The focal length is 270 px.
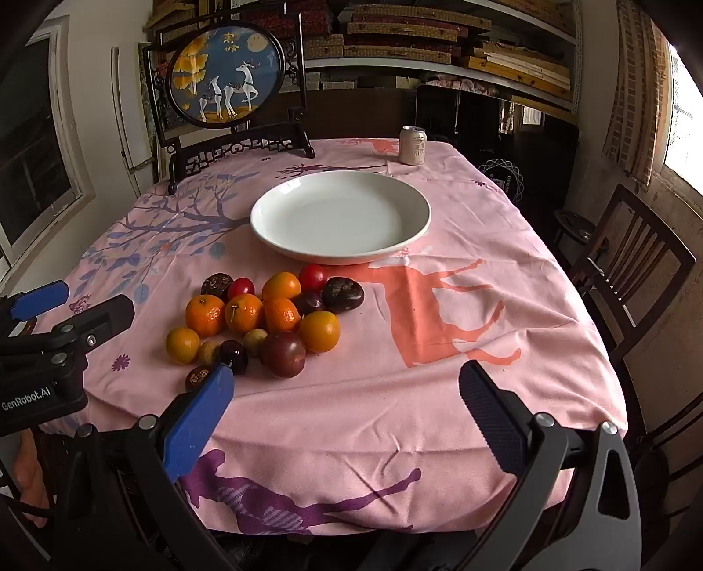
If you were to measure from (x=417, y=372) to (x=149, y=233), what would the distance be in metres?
0.510

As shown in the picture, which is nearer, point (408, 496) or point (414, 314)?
point (408, 496)

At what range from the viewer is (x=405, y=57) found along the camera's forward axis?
0.932 m

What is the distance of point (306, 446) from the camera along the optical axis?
16.7 centimetres

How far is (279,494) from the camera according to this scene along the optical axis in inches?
5.55

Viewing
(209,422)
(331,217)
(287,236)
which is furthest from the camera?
(331,217)

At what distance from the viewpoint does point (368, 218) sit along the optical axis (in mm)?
391

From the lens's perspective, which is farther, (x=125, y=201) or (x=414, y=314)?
(x=125, y=201)

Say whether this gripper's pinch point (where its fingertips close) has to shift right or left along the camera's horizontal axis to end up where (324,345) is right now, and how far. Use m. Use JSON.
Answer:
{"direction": "left", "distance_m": 0.021}

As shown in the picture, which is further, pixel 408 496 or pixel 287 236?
pixel 287 236

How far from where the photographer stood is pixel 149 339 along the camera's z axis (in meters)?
0.240

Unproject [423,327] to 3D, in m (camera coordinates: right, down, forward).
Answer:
(0.073, 0.040, 0.254)

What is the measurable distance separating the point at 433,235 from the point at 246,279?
0.253 m

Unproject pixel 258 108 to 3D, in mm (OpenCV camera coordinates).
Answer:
(-231, -460, 558)

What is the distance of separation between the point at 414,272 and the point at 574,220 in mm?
1375

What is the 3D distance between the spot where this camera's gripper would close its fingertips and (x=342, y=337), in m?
0.122

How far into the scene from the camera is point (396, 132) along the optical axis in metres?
1.160

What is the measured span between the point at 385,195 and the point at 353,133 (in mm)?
971

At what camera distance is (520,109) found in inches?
36.62

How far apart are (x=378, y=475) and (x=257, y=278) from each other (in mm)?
246

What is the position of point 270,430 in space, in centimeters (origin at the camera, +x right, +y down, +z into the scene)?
(-5.8, 10.6, 17.4)

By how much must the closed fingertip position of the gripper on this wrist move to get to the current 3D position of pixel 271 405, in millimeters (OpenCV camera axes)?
(-59, 54, 57)

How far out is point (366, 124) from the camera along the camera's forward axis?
3.787ft

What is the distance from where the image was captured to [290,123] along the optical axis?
2.013ft

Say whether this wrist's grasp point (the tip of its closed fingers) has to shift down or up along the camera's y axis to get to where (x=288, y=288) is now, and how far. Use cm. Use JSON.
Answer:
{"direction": "up", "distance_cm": 3.5}

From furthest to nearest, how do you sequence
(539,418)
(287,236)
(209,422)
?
(287,236), (209,422), (539,418)

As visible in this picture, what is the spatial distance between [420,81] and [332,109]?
0.501 metres
